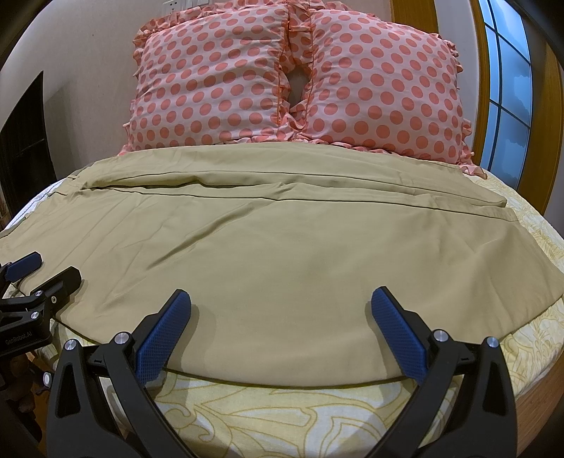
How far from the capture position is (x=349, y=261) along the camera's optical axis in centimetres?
13.3

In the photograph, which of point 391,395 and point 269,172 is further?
point 269,172

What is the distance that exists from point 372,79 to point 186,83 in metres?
0.40

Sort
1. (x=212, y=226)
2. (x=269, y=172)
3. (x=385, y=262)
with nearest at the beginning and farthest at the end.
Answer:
(x=385, y=262)
(x=212, y=226)
(x=269, y=172)

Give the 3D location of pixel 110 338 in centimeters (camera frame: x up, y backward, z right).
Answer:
(-5.7, -7.8, -9.2)

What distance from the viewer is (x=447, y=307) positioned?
0.305 feet

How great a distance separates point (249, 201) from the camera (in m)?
0.20

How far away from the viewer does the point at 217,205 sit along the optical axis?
195mm

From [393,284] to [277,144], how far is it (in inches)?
9.98

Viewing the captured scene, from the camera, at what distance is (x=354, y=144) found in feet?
1.29

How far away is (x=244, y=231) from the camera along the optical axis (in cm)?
16.2

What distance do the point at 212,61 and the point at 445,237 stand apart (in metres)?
0.54

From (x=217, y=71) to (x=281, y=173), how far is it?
1.142ft

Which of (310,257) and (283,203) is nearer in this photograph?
(310,257)

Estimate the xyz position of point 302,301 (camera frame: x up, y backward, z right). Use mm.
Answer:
(-36, -109, 11)

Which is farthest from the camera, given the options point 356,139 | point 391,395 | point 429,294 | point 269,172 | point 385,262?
point 356,139

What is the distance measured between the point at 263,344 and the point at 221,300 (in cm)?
3.4

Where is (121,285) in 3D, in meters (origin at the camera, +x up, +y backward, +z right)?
(-0.035, -0.110, -0.104)

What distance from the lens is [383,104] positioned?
33.6 centimetres

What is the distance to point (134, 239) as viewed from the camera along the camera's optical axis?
0.502 ft

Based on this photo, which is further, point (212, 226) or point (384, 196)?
point (384, 196)

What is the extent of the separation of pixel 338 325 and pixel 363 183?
6.68 inches

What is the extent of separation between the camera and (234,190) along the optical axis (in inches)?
8.59
